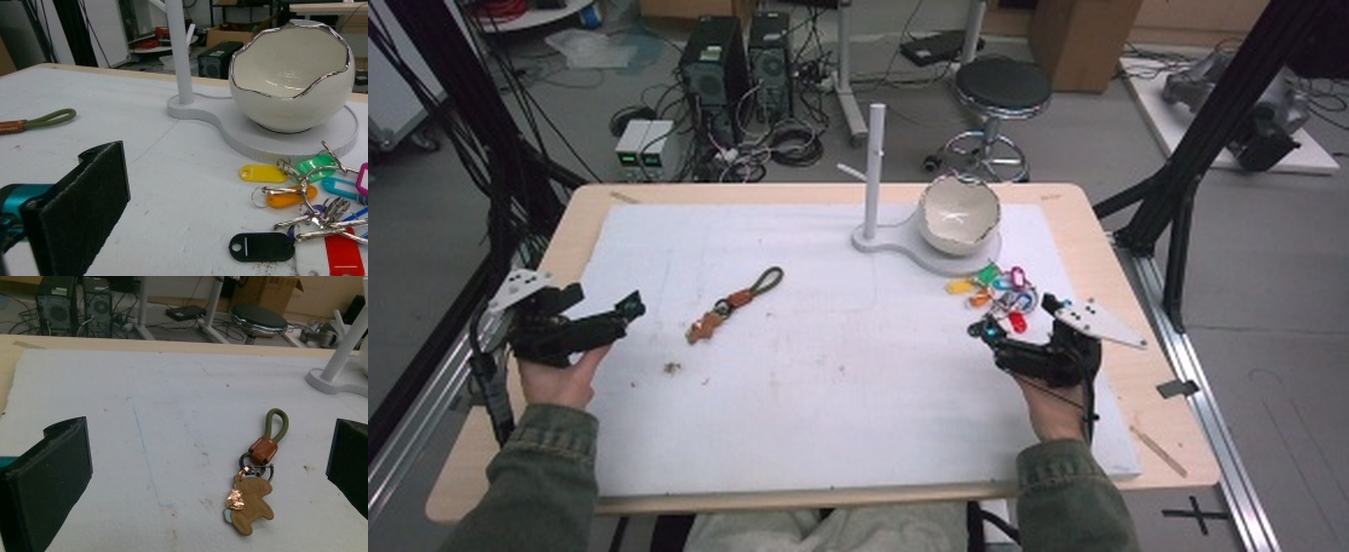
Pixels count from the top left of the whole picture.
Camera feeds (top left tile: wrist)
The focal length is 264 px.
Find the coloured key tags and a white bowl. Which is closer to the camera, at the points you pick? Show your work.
Coloured key tags: at (313, 255), depth ≈ 18.2 cm
White bowl: at (292, 78), depth ≈ 33.2 cm
Compare the depths: 18.2 < 33.2
Closer to the camera: coloured key tags
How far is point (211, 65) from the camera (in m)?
1.71
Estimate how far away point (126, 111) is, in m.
0.39
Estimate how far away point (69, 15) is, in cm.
127.4
